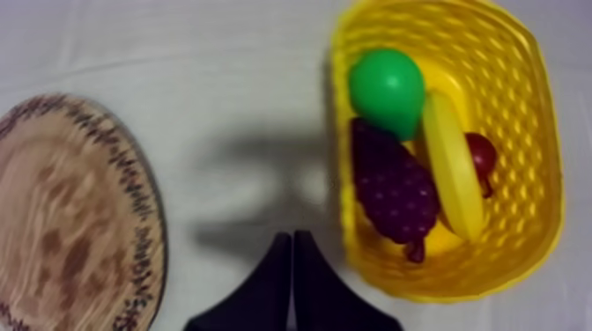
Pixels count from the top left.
Edge to edge, the pear spans 6.7cm.
Seen from the camera, the yellow basket lies at a depth of 24.6cm.
The camera is separated from the banana by 25.3cm.
